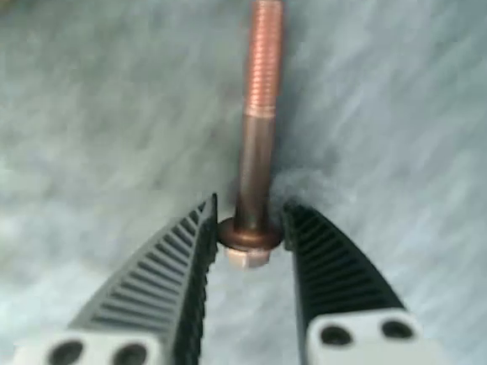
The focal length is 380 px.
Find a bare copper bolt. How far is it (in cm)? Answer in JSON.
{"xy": [247, 234], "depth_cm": 12.1}
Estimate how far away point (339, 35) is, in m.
0.113
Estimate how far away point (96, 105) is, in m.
0.119
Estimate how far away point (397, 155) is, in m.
0.129
